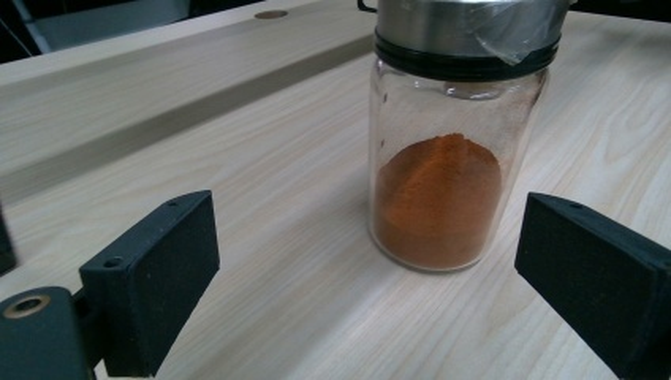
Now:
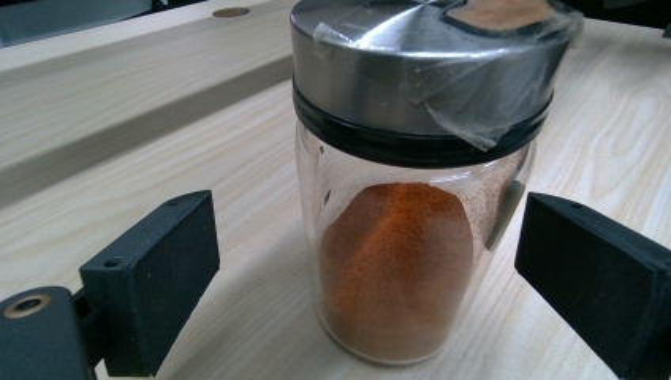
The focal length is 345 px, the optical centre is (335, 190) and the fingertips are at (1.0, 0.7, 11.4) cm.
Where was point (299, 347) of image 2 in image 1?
[358, 261]
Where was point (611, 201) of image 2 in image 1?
[622, 165]
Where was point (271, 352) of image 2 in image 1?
[335, 264]
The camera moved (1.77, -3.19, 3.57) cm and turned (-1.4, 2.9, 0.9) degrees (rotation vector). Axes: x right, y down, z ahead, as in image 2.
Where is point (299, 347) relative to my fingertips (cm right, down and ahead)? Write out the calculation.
In image 1: (358, 261)
Lens distortion: small
Without the rotation = (358, 261) rotated by (1.4, -2.9, -0.9) degrees = (341, 252)
Parallax in y = 252 − 347 = -95 px
Pixels from centre = 252 − 190 = 62 px
Depth = (focal length × move down − pixels from centre × move ahead) / parallax = (345 × (-3.19) − 62 × 3.57) / (-95) = (-1100.55 − 221.34) / (-95) = -1321.89 / (-95) = 13.9 cm
Right of the camera = (x − centre x) × depth / focal length = (299 − 335) × 13.9 / 345 = -1.5 cm
Down from the camera = (y − centre y) × depth / focal length = (347 − 190) × 13.9 / 345 = 6.3 cm
Offset = (right, down, depth) − fingertips = (-1.5, 6.3, 13.9) − (1.0, 0.7, 11.4) = (-2.5, 5.6, 2.5) cm
Between the fingers? no
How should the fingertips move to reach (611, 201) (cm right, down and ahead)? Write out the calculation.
In image 1: (622, 165)
Lens distortion: small
Without the rotation = (622, 165) rotated by (1.4, -2.9, -0.9) degrees = (594, 153)
Parallax in y = 153 − 201 = -48 px
Pixels from centre = 153 − 190 = -37 px
Depth = (focal length × move down − pixels from centre × move ahead) / parallax = (345 × (-3.19) − (-37) × 3.57) / (-48) = (-1100.55 − (-132.09)) / (-48) = -968.46 / (-48) = 20.2 cm
Right of the camera ≈ 16.4 cm
Down from the camera ≈ 0.7 cm
Offset = (right, down, depth) − fingertips = (16.4, 0.7, 20.2) − (1.0, 0.7, 11.4) = (15.4, 0.0, 8.8) cm
Between the fingers? no
